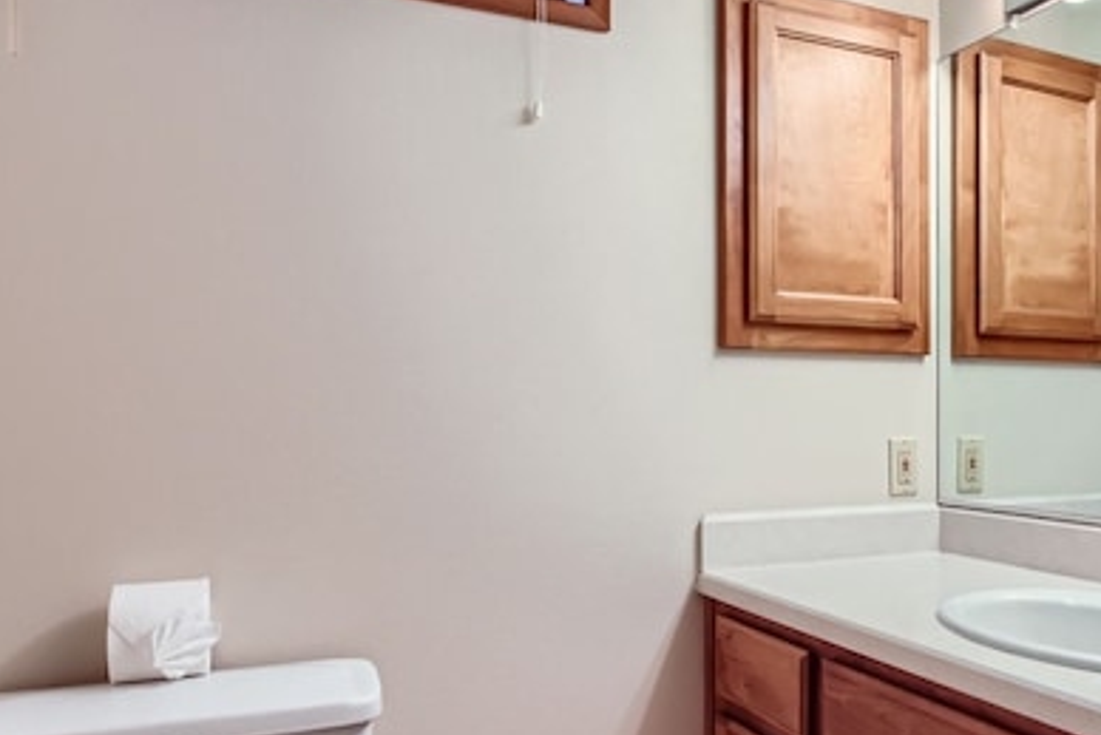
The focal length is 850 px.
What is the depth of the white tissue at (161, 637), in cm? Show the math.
Endpoints: (106, 631), (218, 631)
Physical span ≈ 15.7 cm
Span in pixels = 218 - 106 = 112 px
Distance = focal length * physical span / span in pixels = 850 * 15.7 / 112 = 119.2 cm
